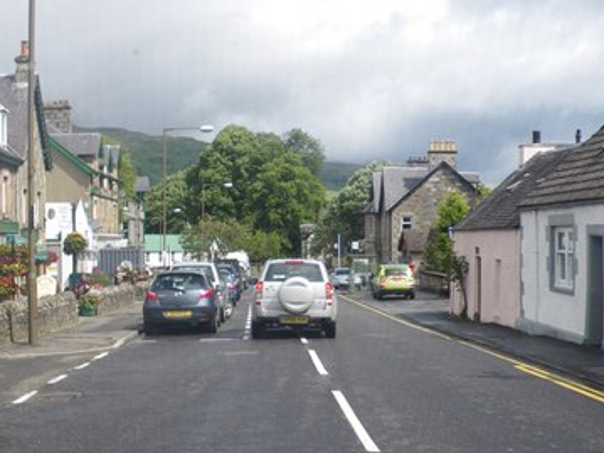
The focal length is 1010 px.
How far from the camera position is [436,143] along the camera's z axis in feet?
248

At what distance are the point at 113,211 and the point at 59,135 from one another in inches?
310

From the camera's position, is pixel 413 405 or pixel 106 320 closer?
pixel 413 405

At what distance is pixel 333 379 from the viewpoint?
1523 cm

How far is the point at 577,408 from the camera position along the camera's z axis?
40.7 ft

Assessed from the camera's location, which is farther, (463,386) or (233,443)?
(463,386)

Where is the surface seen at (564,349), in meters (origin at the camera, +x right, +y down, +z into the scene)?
(5.29, 2.47, 20.65)

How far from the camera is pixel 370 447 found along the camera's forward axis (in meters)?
9.66

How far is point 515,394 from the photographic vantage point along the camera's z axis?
13582 mm

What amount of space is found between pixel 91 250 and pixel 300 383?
4089 centimetres

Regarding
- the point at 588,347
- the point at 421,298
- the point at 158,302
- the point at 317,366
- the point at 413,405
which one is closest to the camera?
the point at 413,405

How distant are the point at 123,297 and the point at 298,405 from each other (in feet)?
91.2

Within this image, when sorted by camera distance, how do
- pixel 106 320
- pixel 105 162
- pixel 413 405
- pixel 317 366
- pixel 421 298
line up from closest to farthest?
pixel 413 405, pixel 317 366, pixel 106 320, pixel 421 298, pixel 105 162

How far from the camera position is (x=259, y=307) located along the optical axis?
76.5ft

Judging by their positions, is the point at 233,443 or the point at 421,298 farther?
the point at 421,298

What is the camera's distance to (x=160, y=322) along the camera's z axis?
25537 millimetres

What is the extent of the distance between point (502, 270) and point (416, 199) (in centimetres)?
4538

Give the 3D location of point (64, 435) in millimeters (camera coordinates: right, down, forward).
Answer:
(-2432, 2134, 10504)

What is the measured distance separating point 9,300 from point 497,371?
41.4ft

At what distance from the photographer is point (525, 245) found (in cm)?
2636

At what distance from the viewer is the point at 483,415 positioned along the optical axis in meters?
11.7

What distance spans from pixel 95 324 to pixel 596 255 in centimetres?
1481

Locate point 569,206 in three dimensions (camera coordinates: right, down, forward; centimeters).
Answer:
(597, -45, 2267)
